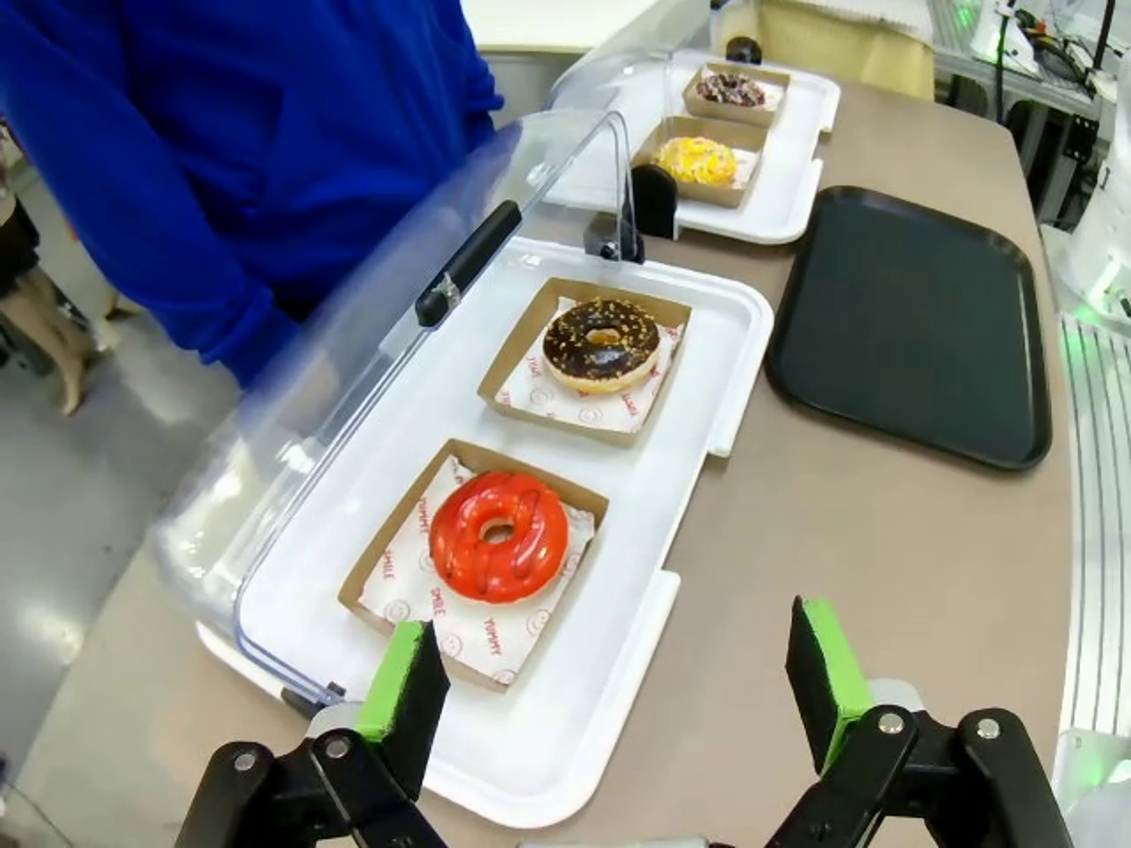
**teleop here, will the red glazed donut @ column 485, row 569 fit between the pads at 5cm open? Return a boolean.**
False

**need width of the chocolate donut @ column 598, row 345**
Roughly 9.1cm

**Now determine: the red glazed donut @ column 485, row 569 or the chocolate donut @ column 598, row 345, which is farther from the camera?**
The chocolate donut

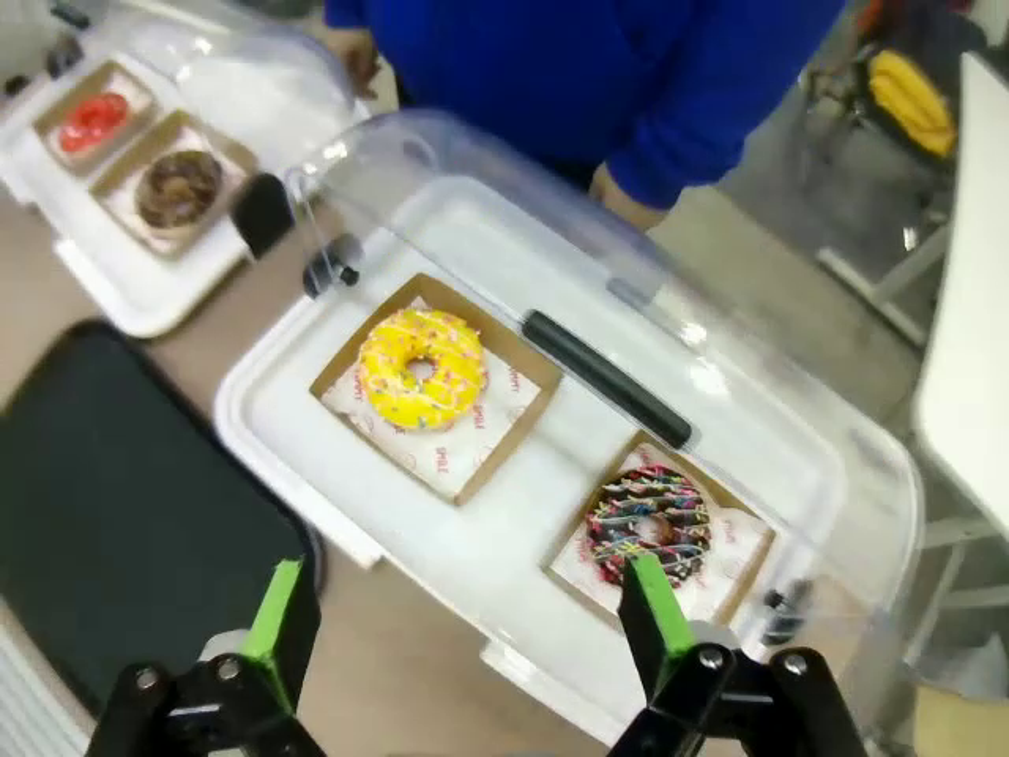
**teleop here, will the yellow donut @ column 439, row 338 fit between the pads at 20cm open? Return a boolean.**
True

